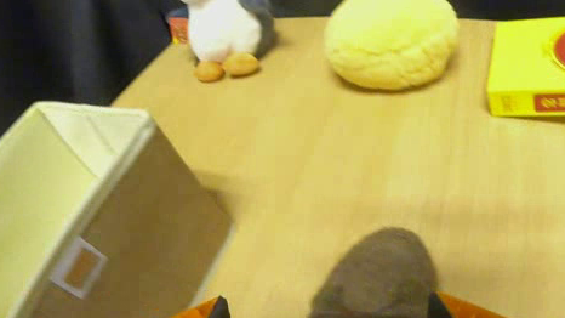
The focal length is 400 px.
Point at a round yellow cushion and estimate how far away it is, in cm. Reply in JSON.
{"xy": [392, 35], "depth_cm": 44.0}
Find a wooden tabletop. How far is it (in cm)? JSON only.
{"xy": [507, 211], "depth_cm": 34.4}
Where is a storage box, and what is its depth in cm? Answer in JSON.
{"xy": [61, 243], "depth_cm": 19.7}
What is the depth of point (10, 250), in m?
0.31
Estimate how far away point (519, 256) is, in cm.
30.8
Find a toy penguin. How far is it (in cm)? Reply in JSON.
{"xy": [220, 12], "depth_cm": 55.3}
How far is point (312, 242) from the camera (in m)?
0.37
